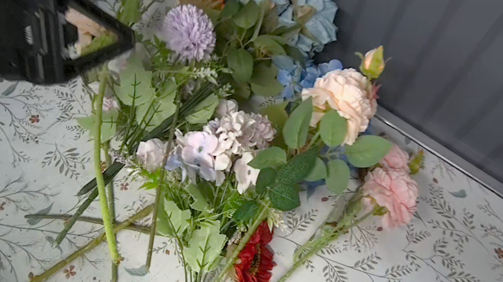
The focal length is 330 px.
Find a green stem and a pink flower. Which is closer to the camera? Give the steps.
Green stem: at (262, 214), depth ≈ 35.1 cm
Pink flower: at (391, 190), depth ≈ 39.8 cm
Comparison: 35.1 < 39.8
Closer: green stem
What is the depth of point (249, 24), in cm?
42.2
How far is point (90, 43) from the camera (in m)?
0.283
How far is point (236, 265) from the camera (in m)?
0.352
